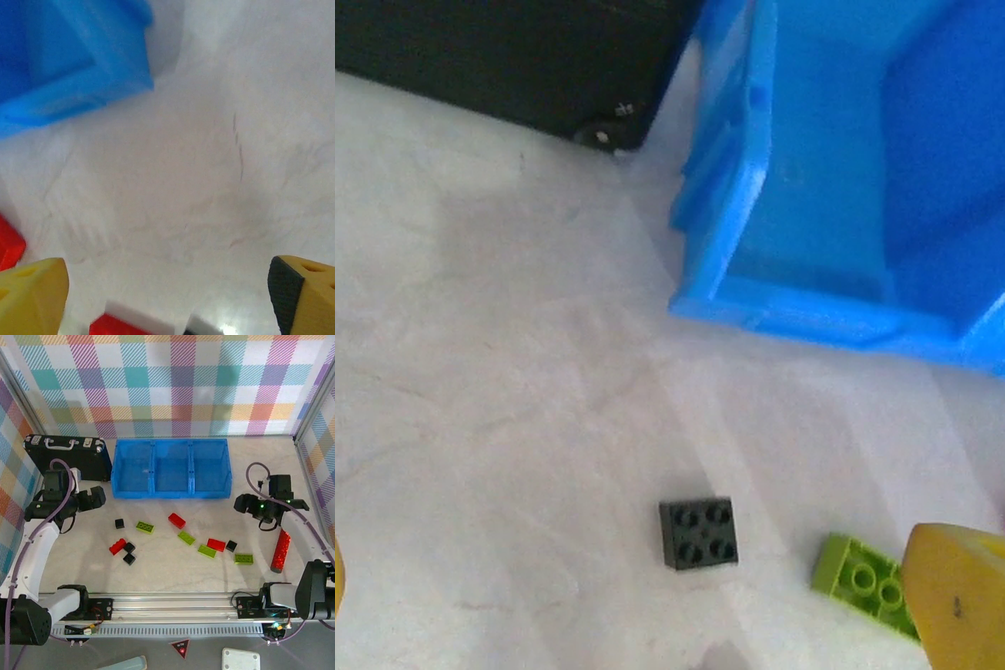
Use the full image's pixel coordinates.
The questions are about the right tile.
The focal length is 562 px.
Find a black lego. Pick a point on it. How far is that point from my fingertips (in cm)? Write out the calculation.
Where the fingertips would meet: pixel (620, 555), depth ≈ 9.3 cm
Black lego: pixel (699, 532), depth ≈ 26.6 cm
Ahead = object depth − fingertip depth = 26.6 − 9.3 = 17.3 cm
Right of the fingertips ≈ 3.9 cm
Down from the fingertips ≈ 5.5 cm
Straight-line distance = √(ahead² + right² + down²) = √(17.3² + 3.9² + 5.5²) = 18.6 cm
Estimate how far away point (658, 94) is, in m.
0.26
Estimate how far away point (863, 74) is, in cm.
37.4
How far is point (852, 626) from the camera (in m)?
0.29
